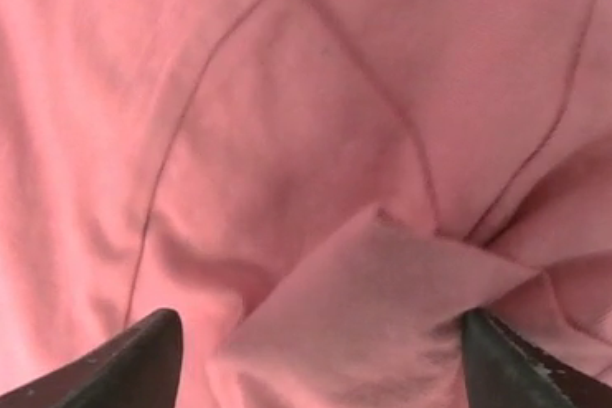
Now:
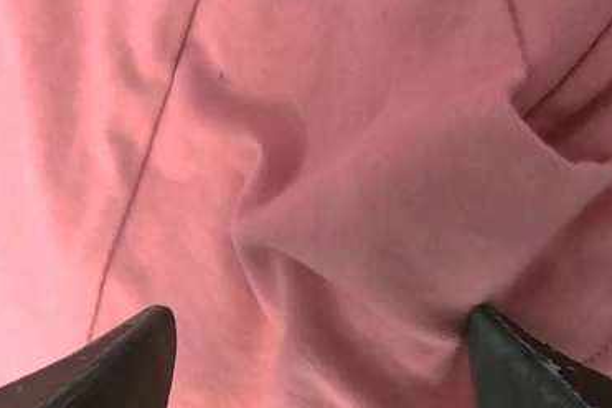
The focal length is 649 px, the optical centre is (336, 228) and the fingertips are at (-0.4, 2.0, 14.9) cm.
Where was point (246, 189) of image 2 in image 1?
[221, 333]
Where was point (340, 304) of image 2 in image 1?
out of view
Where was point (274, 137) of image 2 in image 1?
[243, 288]
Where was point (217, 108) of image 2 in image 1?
[188, 269]
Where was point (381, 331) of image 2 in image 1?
out of view
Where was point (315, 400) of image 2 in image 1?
out of view
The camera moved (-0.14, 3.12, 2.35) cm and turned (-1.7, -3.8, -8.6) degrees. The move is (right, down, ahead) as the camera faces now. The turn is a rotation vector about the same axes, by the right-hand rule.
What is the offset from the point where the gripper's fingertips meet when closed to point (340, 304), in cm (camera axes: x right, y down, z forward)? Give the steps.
Same point in image 1: out of view, so can't triangulate
Depth by eye ≈ 15.0 cm
Right of the camera = (x - centre x) × depth / focal length = (340 - 336) × 15.0 / 649 = 0.1 cm
Down from the camera = (y - centre y) × depth / focal length = (304 - 228) × 15.0 / 649 = 1.8 cm
From the fingertips = (right, down, depth) - fingertips = (0.1, 1.8, 15.0) - (-0.4, 2.0, 14.9) = (0.5, -0.2, 0.1) cm
Between the fingers? yes
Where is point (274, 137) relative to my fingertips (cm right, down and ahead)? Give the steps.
Same point in image 1: (243, 288)
Lens distortion: small
Without the rotation = (243, 288) rotated by (1.7, 3.8, 8.6) degrees = (280, 257)
Parallax in y = 257 - 137 = 120 px
Pixels from centre = 257 - 228 = 29 px
Depth = (focal length × move down - pixels from centre × move ahead) / parallax = (649 × 3.12 - 29 × 2.35) / 120 = (2024.88 - 68.15) / 120 = 1956.73 / 120 = 16.3 cm
Right of the camera = (x - centre x) × depth / focal length = (274 - 336) × 16.3 / 649 = -1.6 cm
Down from the camera = (y - centre y) × depth / focal length = (137 - 228) × 16.3 / 649 = -2.3 cm
From the fingertips = (right, down, depth) - fingertips = (-1.6, -2.3, 16.3) - (-0.4, 2.0, 14.9) = (-1.2, -4.3, 1.4) cm
Between the fingers? no
